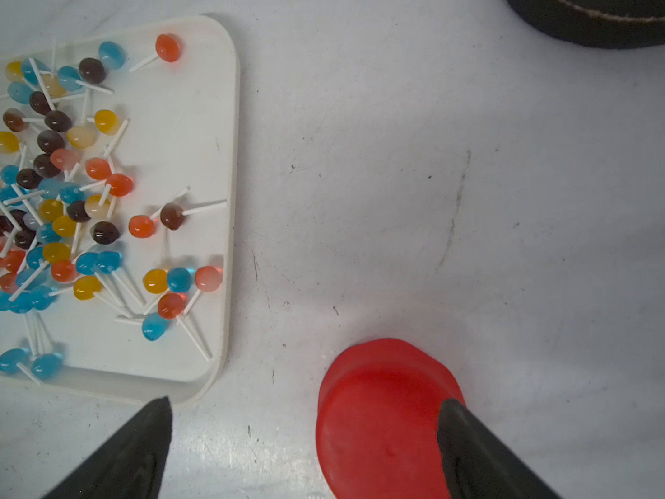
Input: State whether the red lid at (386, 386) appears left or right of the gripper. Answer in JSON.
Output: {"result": "right"}
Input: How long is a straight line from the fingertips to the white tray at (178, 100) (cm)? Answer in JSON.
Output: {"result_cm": 19.1}
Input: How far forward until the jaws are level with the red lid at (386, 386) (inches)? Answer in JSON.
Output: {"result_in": 1.0}
